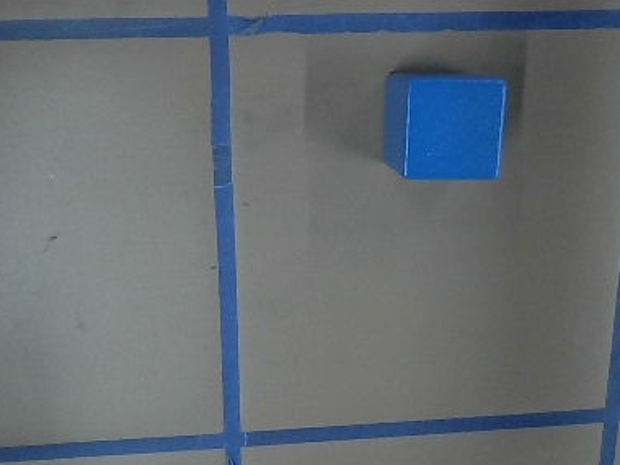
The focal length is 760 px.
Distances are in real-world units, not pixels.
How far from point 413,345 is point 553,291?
89mm

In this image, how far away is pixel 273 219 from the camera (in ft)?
1.385

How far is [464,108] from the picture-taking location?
0.368 m

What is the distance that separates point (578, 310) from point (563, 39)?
159 mm

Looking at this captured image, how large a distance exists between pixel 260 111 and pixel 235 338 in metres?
0.131

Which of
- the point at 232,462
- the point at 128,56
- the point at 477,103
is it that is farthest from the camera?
the point at 232,462

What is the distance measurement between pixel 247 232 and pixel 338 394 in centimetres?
11.4

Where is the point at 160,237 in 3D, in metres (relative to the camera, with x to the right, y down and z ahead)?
(-0.082, 0.003, 0.417)

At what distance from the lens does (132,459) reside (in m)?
0.449

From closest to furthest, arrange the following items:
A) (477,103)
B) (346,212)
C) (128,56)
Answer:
(477,103), (128,56), (346,212)

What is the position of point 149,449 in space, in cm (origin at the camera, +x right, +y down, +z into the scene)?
(-9.6, 12.9, 44.9)

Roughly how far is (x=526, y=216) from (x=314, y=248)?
12.4 centimetres

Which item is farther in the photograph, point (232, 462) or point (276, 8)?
point (232, 462)

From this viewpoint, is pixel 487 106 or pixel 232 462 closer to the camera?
pixel 487 106

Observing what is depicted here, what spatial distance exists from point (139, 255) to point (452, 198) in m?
0.179

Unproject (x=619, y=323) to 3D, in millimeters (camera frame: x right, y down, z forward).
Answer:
(188, 56, 464)

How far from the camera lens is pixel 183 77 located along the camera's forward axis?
0.398 metres

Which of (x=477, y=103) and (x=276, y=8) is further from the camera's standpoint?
(x=276, y=8)

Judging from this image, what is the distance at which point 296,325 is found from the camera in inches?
17.33

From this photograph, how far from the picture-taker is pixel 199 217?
1.369 ft

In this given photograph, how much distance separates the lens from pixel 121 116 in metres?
0.399

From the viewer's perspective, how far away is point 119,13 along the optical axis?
1.266 feet

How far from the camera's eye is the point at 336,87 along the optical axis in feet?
1.339
